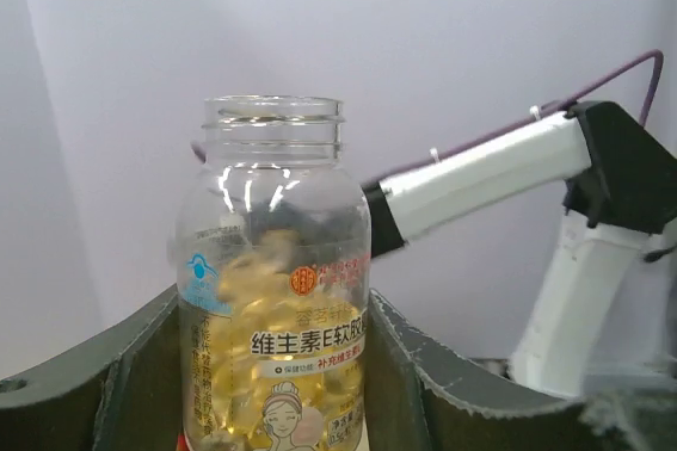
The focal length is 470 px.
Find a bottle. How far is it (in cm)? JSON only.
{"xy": [272, 226], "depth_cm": 10.4}
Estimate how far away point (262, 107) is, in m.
0.11
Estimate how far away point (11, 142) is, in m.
0.76
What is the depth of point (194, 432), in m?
0.12
